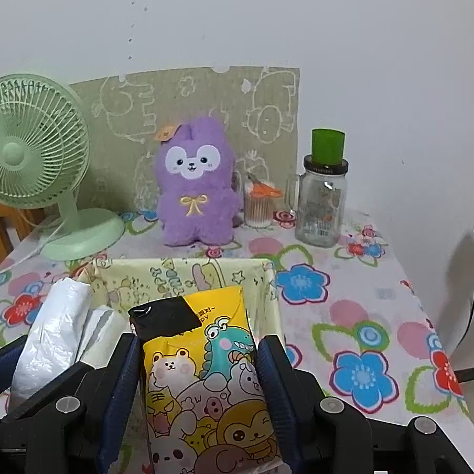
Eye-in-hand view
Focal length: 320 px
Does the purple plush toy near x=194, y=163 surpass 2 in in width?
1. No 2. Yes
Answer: 2. Yes
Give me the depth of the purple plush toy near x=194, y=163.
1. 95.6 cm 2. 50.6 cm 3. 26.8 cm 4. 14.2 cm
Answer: 2. 50.6 cm
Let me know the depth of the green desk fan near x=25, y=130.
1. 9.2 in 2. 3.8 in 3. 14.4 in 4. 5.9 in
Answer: 3. 14.4 in
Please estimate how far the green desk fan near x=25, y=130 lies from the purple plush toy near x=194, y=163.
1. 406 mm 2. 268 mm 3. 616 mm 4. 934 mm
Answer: 2. 268 mm
